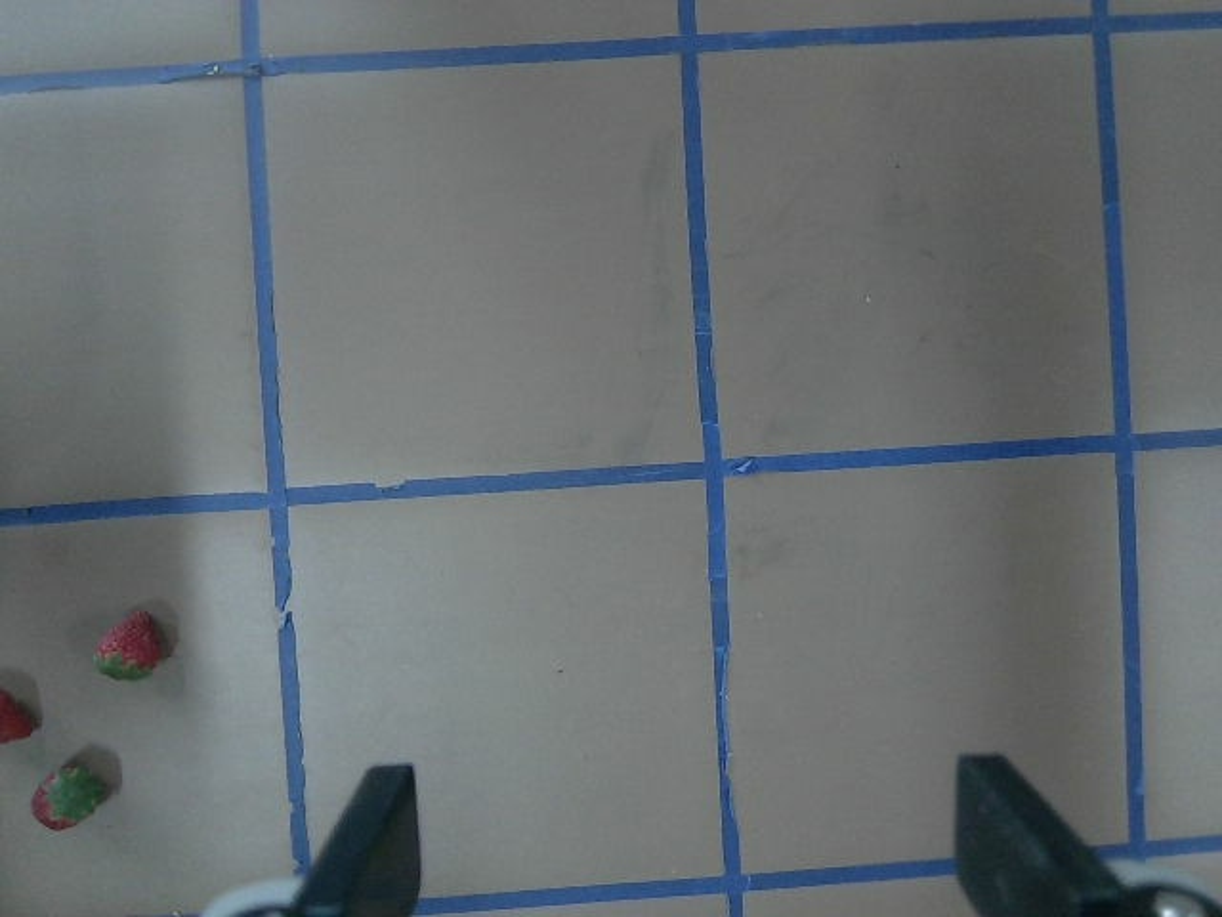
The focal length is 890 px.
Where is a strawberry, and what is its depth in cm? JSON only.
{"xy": [128, 650], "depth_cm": 46.5}
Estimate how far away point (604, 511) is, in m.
0.50
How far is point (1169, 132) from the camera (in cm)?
50.2
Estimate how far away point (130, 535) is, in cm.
49.1
